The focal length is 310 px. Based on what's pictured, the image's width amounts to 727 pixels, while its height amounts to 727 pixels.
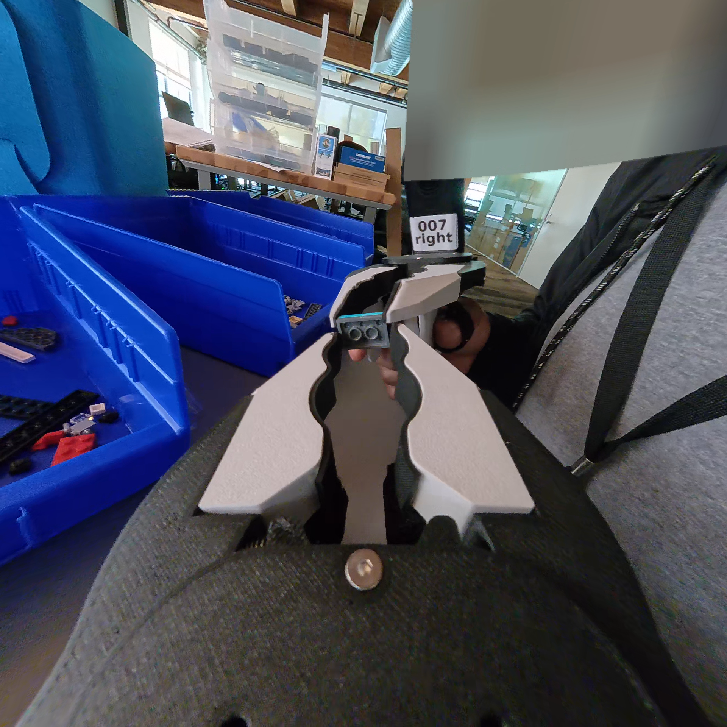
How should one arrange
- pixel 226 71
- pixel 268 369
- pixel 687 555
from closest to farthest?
pixel 687 555 → pixel 268 369 → pixel 226 71

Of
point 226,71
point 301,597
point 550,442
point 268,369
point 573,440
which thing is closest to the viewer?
point 301,597

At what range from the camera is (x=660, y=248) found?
19.1 cm

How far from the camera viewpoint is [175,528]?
0.197 feet

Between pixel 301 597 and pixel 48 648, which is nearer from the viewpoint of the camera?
pixel 301 597

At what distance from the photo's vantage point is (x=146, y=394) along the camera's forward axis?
178mm

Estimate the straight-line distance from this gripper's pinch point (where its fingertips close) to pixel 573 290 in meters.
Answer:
0.232

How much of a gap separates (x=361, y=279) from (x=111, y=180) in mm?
382

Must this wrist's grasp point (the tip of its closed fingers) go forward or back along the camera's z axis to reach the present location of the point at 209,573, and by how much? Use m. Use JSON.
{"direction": "back", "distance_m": 0.102}

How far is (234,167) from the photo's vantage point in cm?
124.2

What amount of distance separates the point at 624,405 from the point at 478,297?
11.344ft

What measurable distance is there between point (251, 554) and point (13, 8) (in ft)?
1.600

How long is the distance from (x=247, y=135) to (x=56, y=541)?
5.079ft

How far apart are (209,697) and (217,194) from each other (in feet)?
2.187

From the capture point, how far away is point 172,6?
4.986 m

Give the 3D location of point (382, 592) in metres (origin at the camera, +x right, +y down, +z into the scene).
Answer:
(0.003, 0.036, 0.048)

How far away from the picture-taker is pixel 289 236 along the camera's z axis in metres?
0.427

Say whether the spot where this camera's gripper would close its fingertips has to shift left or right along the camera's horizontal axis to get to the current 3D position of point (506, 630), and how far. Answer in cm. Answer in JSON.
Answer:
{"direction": "right", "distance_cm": 2.0}

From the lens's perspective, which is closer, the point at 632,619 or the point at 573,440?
the point at 632,619

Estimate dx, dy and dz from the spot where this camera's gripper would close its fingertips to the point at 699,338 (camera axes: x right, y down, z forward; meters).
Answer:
(0.180, 0.003, 0.011)

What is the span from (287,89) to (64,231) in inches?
55.20

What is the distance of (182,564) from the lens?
0.054m

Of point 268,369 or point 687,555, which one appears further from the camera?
point 268,369

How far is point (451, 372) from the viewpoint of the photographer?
10.3cm

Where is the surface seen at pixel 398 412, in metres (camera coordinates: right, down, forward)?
(0.034, 0.048, 0.296)

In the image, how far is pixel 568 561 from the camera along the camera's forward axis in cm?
5.5

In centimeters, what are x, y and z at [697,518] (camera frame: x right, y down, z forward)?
(16.5, 7.7, 15.0)
